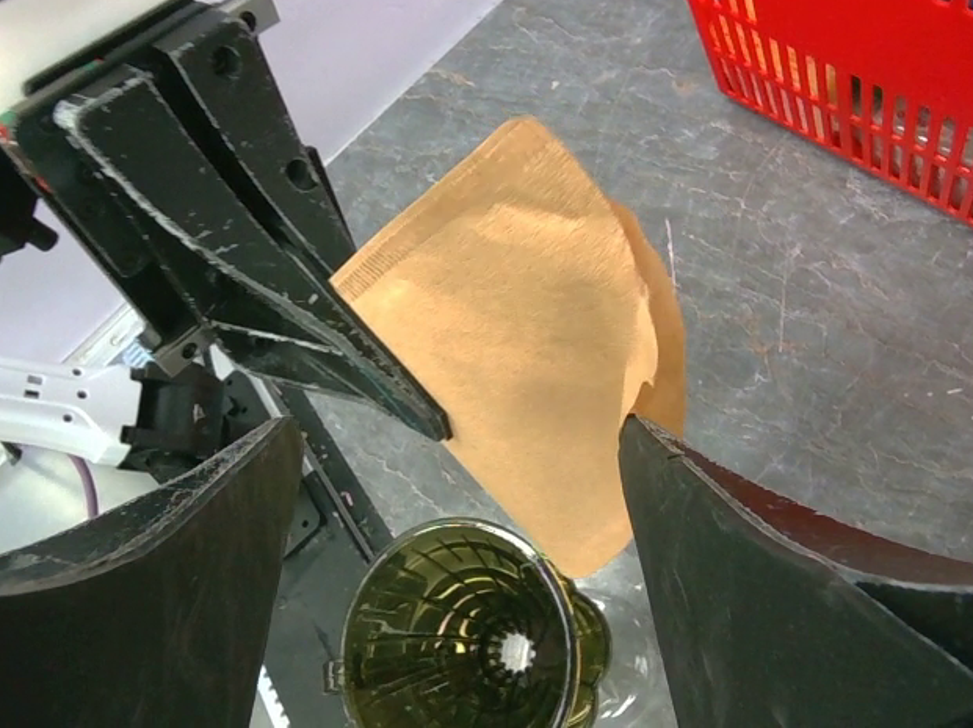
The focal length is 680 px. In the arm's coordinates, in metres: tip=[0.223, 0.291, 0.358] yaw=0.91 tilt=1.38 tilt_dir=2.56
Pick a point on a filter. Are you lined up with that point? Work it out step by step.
Filter: pixel (528, 353)
Spot straight below the gripper: (536, 495)
Gap right in the picture ≈ 0.012 m
Gap up in the picture ≈ 0.026 m
Picture right, in the arm's axes = (cos(yaw), sin(yaw)) = (cos(0.91), sin(0.91)) = (0.614, 0.790)
Picture up, in the arm's axes = (-sin(yaw), cos(yaw)) = (-0.790, 0.614)
Move = gap right * picture right + gap up * picture up = 0.012 * (0.614, 0.790) + 0.026 * (-0.790, 0.614) = (-0.013, 0.025) m
New position = tip + move = (0.223, 0.291) + (-0.013, 0.025) = (0.210, 0.316) m
Length of the move = sqrt((-0.013)^2 + 0.025^2) = 0.028 m
Lined up (within 0.02 m)? 0.028 >= 0.02, so no
